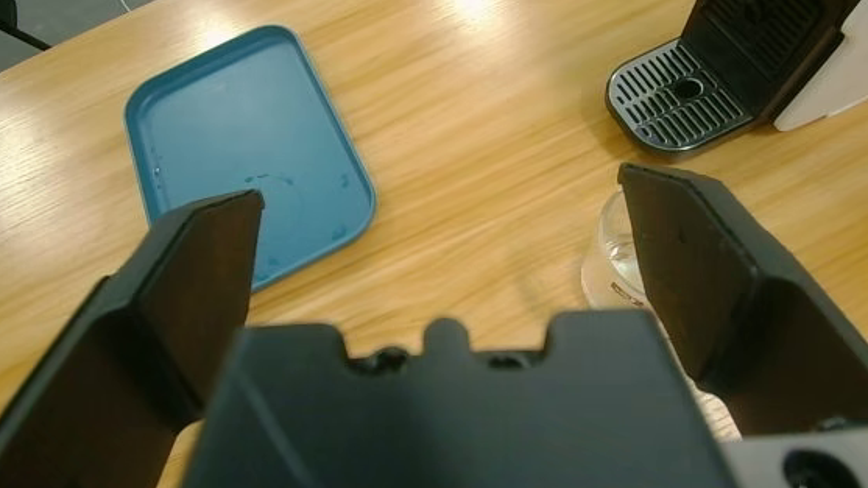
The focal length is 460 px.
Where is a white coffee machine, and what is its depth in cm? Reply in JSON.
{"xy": [811, 17], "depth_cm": 24.4}
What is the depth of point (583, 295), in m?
0.311
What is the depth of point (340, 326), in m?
0.325
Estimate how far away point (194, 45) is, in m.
0.445
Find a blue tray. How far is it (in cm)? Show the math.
Pixel: (239, 119)
Endpoints: (147, 212), (336, 117)
Span in the image = √((336 − 147)² + (212 − 117)²) = 212 px
Real span ≈ 17.0 cm
Depth = focal length × real span / span in the image = 460 × 17.0 / 212 = 36.9 cm
